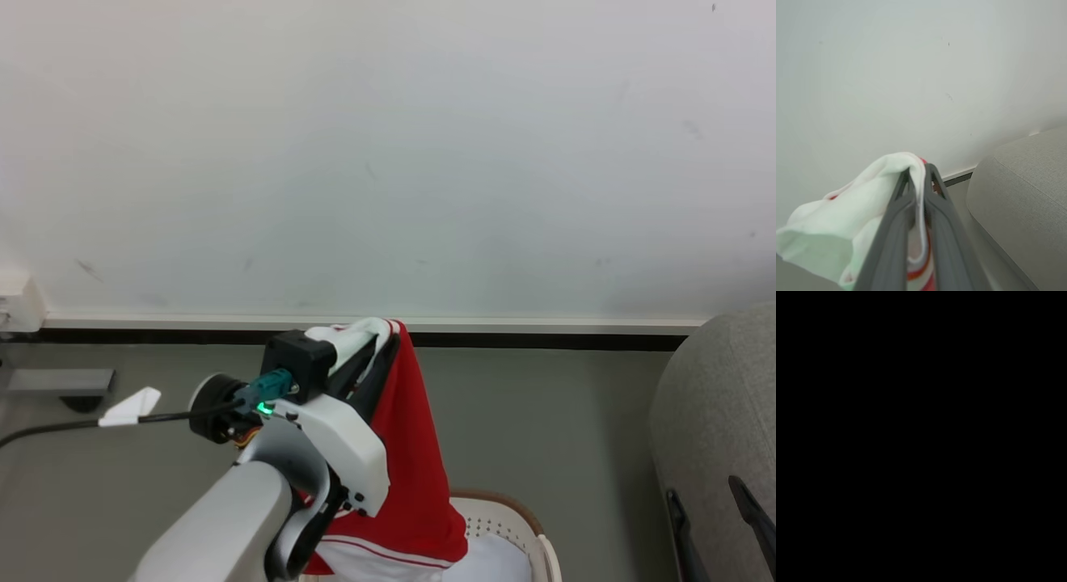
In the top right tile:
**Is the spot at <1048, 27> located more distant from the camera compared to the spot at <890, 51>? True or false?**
true

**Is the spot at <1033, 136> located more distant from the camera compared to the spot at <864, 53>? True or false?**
true

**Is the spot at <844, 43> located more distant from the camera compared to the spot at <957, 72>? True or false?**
false

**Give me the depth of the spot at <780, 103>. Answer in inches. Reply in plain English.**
I'd say 19.1 inches.

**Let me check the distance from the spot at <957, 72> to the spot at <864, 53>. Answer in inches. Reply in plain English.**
Straight line: 12.4 inches.

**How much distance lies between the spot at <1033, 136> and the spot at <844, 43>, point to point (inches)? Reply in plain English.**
The distance is about 24.5 inches.

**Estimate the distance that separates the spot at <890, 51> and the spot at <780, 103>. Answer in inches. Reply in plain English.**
It's about 12.5 inches.

